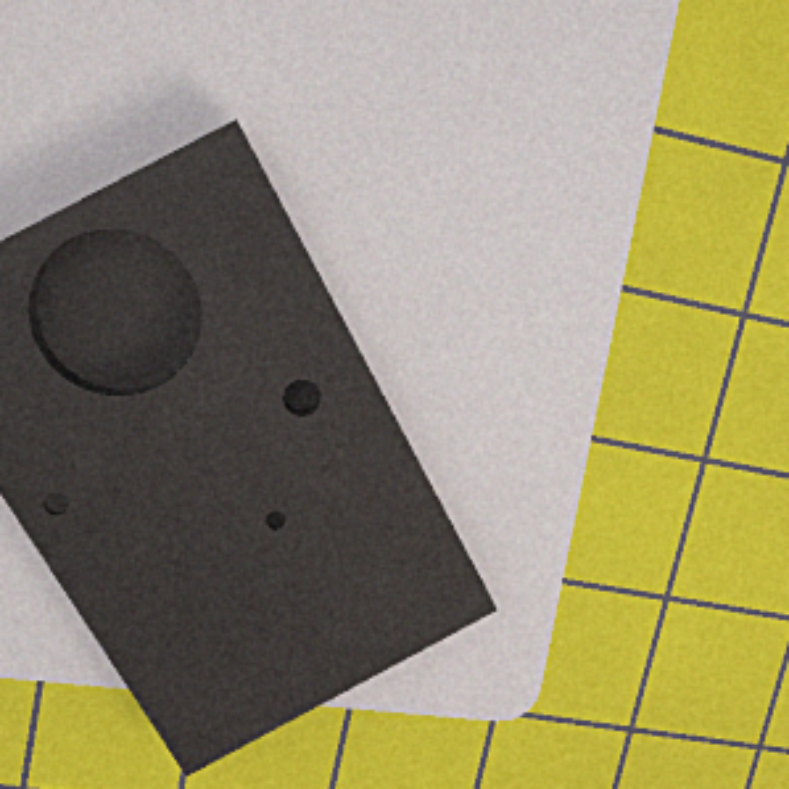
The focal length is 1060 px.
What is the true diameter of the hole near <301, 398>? About 1.3 cm.
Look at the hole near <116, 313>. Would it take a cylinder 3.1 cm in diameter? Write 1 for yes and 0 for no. 1
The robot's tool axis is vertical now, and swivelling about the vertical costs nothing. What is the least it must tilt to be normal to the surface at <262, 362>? About 0 degrees.
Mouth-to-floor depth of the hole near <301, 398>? About 1.2 cm.
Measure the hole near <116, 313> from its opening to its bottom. About 1.2 cm.
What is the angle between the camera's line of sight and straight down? About 13 degrees.
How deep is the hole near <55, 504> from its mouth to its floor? About 0.3 cm.
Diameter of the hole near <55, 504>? About 0.8 cm.
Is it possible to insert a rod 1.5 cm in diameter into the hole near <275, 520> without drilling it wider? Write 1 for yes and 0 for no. 0
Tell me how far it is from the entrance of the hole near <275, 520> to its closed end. About 0.6 cm.
